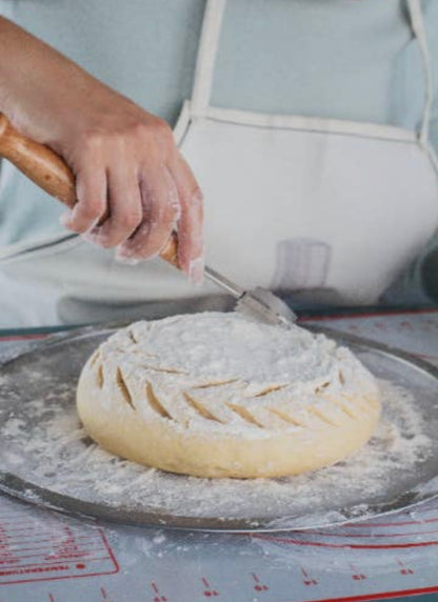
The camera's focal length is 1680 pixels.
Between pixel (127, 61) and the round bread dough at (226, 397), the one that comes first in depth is the round bread dough at (226, 397).
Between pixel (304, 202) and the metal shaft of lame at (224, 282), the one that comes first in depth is the metal shaft of lame at (224, 282).
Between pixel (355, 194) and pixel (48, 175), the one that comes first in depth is pixel (48, 175).
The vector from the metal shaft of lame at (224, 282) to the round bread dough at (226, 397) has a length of 110 millimetres.
